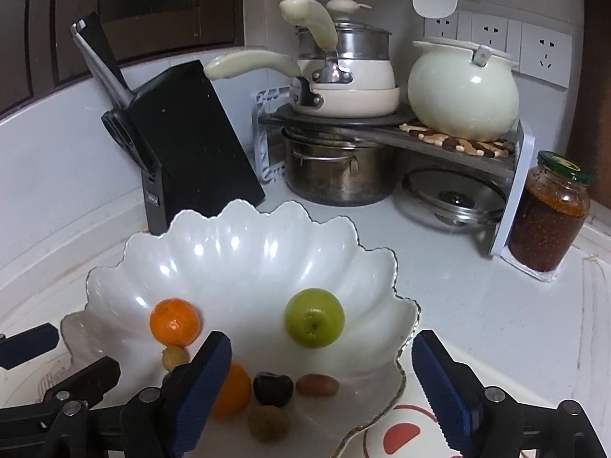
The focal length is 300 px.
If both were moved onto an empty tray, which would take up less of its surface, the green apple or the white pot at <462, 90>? the green apple
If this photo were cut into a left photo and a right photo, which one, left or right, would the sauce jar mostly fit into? right
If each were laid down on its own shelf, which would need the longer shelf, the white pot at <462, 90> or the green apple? the white pot
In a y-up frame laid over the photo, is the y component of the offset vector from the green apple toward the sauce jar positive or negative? positive
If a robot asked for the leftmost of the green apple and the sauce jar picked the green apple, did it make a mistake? no
